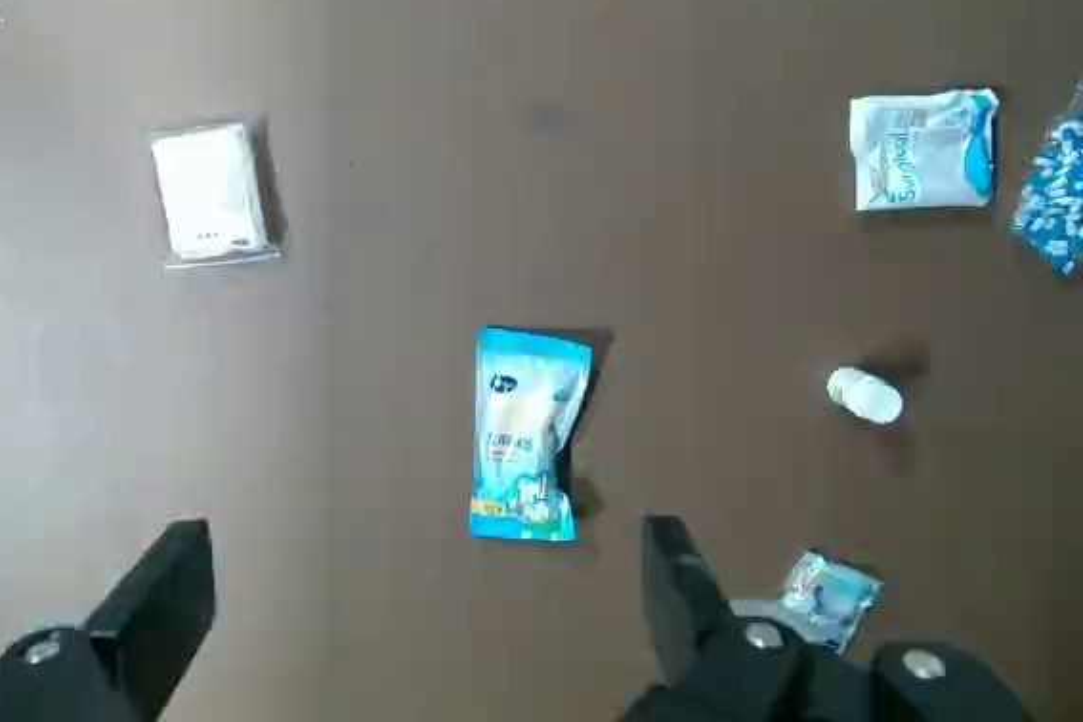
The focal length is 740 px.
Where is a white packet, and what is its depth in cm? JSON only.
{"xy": [923, 148], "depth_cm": 57.8}
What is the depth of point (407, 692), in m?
0.641
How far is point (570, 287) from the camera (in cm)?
60.5
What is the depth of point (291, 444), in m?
0.619
